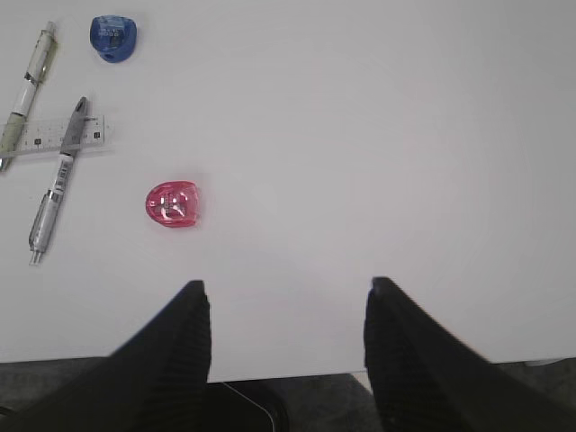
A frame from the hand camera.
Distance between end-effector fingertips and the ruler at [40, 135]? Reply in plain English.
The ruler at [40, 135] lies roughly 34.4 centimetres from the fingertips.
Lateral shift needed to align the end effector with the pink sharpener at [171, 205]? Reply in plain English.
I need to move sideways to line up with the pink sharpener at [171, 205], and the move is 8.9 centimetres left.
How far ahead of the fingertips, along the approach axis, is the pink sharpener at [171, 205]? Reply in plain English.
The approach depth from the fingertips to the pink sharpener at [171, 205] is about 22.9 centimetres.
